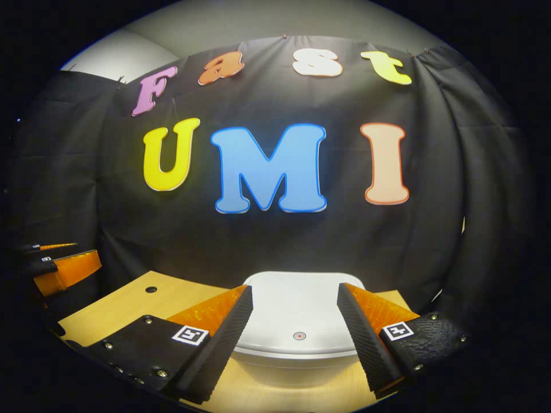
Q1. What is the distance between the camera and pixel (303,209)?
A1. It's roughly 21.1 inches from the lens.

Q2. Pixel (431,148) vs pixel (410,293): is the first one nearer the camera? (yes/no)
A2. Yes

Q3. Give me the range from the camera to pixel (237,201).
A3. It's 22.1 inches away.

Q4. Is the separation between pixel (206,234) and the camera under 50 inches? (yes/no)
A4. Yes

